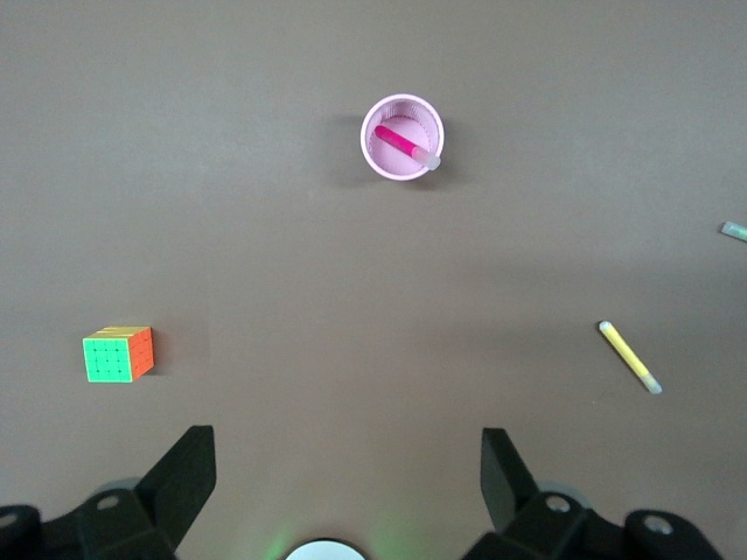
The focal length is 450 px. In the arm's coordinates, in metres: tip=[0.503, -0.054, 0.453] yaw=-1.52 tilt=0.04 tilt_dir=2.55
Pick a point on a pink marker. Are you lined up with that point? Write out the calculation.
Pink marker: pixel (426, 158)
Going straight down, the gripper lands at: (378, 289)
Gap right in the image ~ 0.056 m
Gap up in the image ~ 0.156 m
Image right, in the arm's axes = (cos(yaw), sin(yaw)) = (cos(-1.52), sin(-1.52)) = (0.051, -0.999)
Image up, in the arm's axes = (-sin(yaw), cos(yaw)) = (0.999, 0.051)
Move = gap right * image right + gap up * image up = 0.056 * (0.051, -0.999) + 0.156 * (0.999, 0.051) = (0.159, -0.048) m
Goal = tip + move = (0.503, -0.054) + (0.159, -0.048) = (0.662, -0.102) m
Length of the move = sqrt(0.159**2 + (-0.048)**2) = 0.166 m
Lined up (within 0.02 m)? 0.166 >= 0.02, so no
